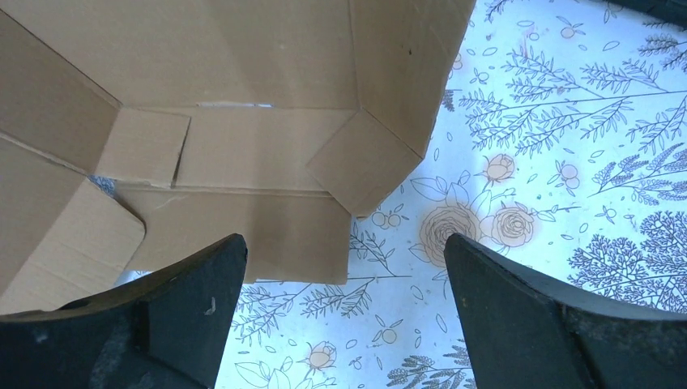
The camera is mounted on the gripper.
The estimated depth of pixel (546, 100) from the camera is 23.6 cm.
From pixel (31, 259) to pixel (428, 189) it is 27.3 cm.
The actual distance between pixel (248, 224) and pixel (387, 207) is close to 9.7 cm.
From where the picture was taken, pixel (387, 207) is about 23.8 cm away.
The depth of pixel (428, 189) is 23.7 cm.
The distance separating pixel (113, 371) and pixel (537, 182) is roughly 24.1 cm.
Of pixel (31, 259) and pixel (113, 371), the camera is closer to pixel (113, 371).
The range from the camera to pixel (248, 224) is 24.4 cm.
